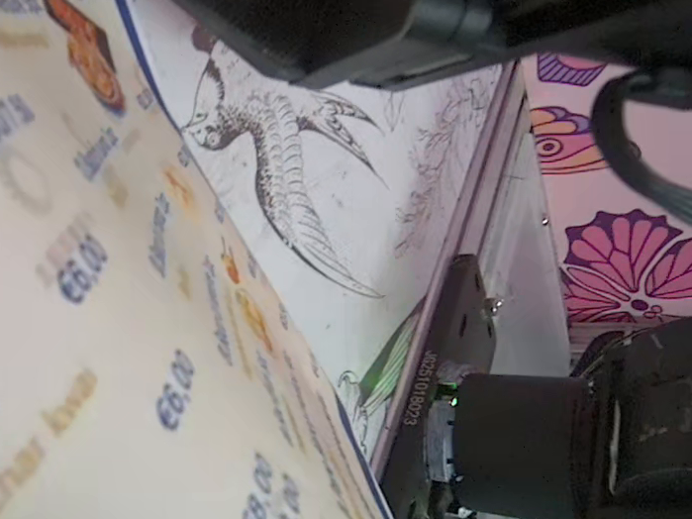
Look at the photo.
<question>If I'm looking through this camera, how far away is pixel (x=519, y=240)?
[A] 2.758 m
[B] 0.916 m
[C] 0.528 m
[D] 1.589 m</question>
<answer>[C] 0.528 m</answer>
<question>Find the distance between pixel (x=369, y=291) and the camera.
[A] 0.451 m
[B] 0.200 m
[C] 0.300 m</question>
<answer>[C] 0.300 m</answer>
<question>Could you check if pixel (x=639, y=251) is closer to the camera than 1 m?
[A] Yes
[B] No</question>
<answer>[A] Yes</answer>
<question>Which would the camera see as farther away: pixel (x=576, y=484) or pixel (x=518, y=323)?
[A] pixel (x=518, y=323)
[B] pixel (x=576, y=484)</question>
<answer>[A] pixel (x=518, y=323)</answer>
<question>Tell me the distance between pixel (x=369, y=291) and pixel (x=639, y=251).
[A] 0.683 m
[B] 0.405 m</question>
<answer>[B] 0.405 m</answer>
